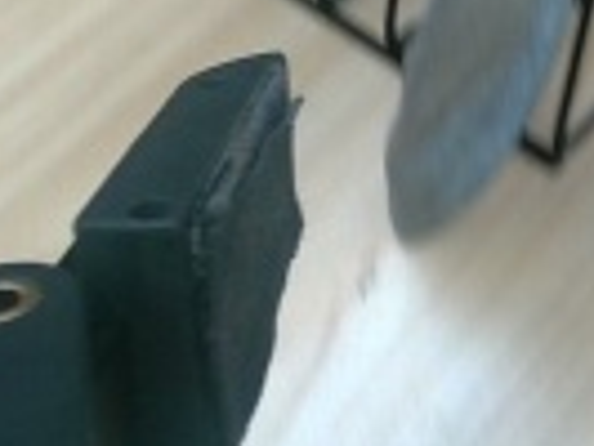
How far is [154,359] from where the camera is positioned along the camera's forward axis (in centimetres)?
8.5

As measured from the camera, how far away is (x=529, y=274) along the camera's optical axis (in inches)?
9.14

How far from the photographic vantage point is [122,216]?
0.269 feet

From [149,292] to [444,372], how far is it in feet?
0.506

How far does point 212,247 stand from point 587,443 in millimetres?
151

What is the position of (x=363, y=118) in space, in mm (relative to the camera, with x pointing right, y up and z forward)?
(19, 30, 274)

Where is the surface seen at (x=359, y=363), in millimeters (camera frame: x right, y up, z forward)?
(16, -33, 234)

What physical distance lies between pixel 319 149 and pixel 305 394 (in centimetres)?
7.2

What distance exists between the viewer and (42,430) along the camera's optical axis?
2.59 inches

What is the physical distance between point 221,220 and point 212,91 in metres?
0.029

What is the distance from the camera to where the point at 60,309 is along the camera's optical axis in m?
0.077

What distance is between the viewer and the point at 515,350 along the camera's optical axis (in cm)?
22.3

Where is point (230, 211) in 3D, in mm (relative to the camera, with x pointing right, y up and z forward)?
(-6, 1, 88)

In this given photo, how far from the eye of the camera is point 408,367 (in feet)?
0.753

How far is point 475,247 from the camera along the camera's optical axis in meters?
0.241

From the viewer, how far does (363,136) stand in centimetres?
27.0
